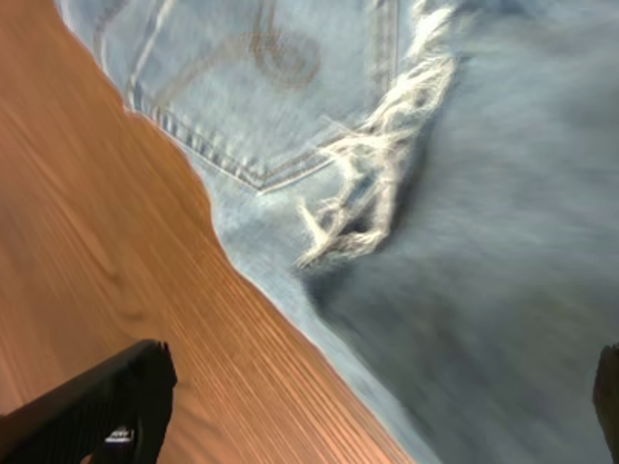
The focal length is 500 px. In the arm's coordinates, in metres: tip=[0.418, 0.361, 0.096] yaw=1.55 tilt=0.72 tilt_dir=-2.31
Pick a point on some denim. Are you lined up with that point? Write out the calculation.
Denim: at (519, 111)
Spot straight below the gripper: (531, 292)
Gap right in the image: about -0.002 m
Gap up in the image: about 0.060 m
Image right, in the arm's axes = (cos(yaw), sin(yaw)) = (cos(1.55), sin(1.55)) = (0.021, 1.000)
Image up, in the arm's axes = (-sin(yaw), cos(yaw)) = (-1.000, 0.021)
Move = gap right * image right + gap up * image up = -0.002 * (0.021, 1.000) + 0.060 * (-1.000, 0.021) = (-0.060, -0.001) m
New position = tip + move = (0.418, 0.361) + (-0.060, -0.001) = (0.358, 0.360) m
Distance to move = sqrt((-0.060)^2 + (-0.001)^2) = 0.060 m
Lined up (within 0.02 m)? 0.060 >= 0.02, so no
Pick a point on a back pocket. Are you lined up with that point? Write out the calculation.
Back pocket: at (262, 70)
Spot straight below the gripper: (531, 292)
Gap right in the image: about -0.120 m
Gap up in the image: about 0.090 m
Image right, in the arm's axes = (cos(yaw), sin(yaw)) = (cos(1.55), sin(1.55)) = (0.021, 1.000)
Image up, in the arm's axes = (-sin(yaw), cos(yaw)) = (-1.000, 0.021)
Move = gap right * image right + gap up * image up = -0.120 * (0.021, 1.000) + 0.090 * (-1.000, 0.021) = (-0.093, -0.118) m
New position = tip + move = (0.418, 0.361) + (-0.093, -0.118) = (0.325, 0.243) m
Distance to move = sqrt((-0.093)^2 + (-0.118)^2) = 0.150 m
Lined up (within 0.02 m)? 0.150 >= 0.02, so no
